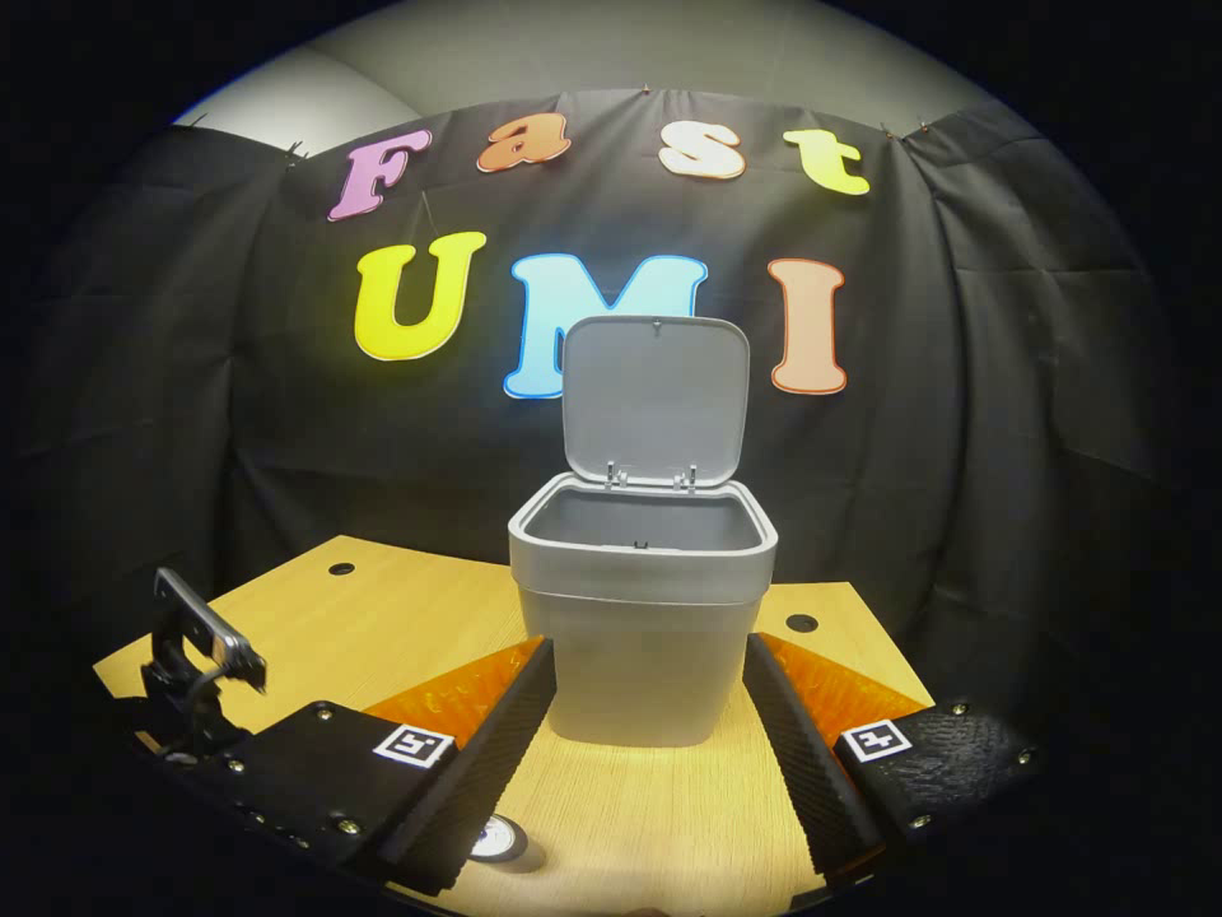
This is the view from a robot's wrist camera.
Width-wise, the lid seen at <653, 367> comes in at 187 mm.
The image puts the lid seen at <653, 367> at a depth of 394 mm.
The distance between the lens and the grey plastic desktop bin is 456 mm.
